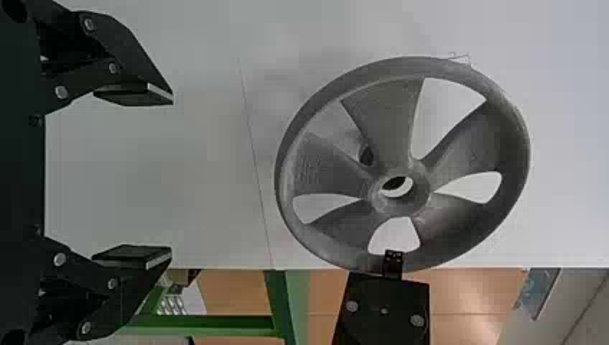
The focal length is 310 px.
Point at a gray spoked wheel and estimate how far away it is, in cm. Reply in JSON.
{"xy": [483, 147], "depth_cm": 35.4}
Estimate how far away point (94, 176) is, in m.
0.547
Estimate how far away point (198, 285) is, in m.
1.481
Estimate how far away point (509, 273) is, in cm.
113.9
